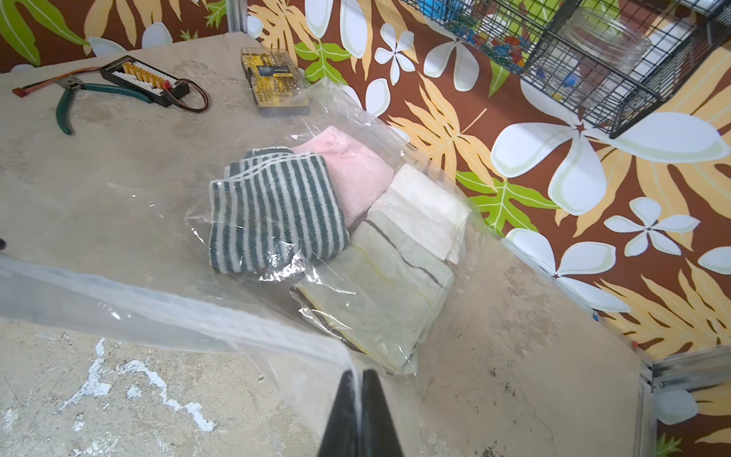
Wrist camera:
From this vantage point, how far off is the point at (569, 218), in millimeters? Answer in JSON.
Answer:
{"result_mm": 510}
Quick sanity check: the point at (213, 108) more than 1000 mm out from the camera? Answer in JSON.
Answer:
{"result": false}
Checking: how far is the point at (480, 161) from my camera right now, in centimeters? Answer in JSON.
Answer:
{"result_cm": 55.9}
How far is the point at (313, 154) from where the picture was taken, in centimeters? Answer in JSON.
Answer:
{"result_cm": 46.6}
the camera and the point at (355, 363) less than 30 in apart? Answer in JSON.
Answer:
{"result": true}
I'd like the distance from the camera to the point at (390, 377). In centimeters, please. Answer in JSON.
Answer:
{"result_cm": 37.9}
